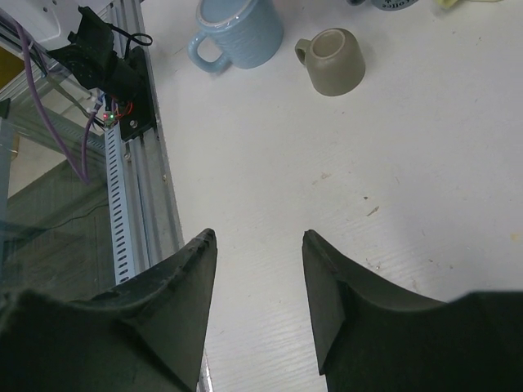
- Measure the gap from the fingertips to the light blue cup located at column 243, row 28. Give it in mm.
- ~339 mm
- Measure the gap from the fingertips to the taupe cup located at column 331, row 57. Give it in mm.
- ~270 mm
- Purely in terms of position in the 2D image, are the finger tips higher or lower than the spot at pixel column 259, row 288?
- higher
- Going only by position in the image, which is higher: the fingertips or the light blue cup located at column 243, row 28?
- the light blue cup located at column 243, row 28
